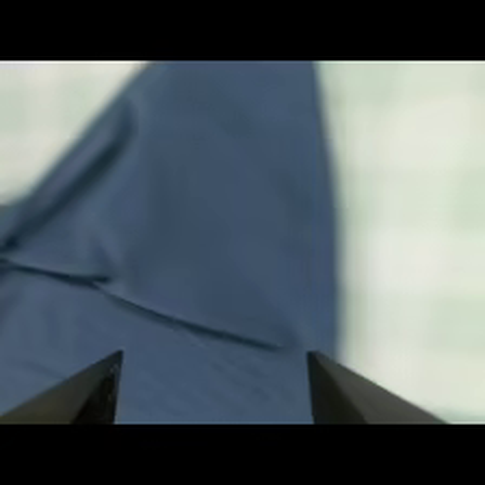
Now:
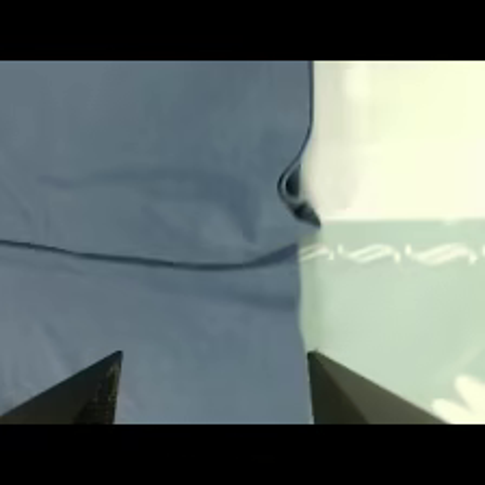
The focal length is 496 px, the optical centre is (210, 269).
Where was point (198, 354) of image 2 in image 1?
out of view
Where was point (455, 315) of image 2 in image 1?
out of view
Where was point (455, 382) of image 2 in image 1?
out of view
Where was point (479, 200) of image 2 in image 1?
out of view
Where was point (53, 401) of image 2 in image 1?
on the gripper
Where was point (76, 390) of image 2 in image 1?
on the gripper
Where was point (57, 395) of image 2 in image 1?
on the gripper
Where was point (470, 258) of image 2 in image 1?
out of view
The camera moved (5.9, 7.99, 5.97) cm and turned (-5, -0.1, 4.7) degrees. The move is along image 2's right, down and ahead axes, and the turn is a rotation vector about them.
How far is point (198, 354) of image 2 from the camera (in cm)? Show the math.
In image 1: out of view, so can't triangulate
Estimated depth ≈ 36.2 cm
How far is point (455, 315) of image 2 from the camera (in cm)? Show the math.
In image 1: out of view, so can't triangulate
Estimated depth ≈ 26.4 cm
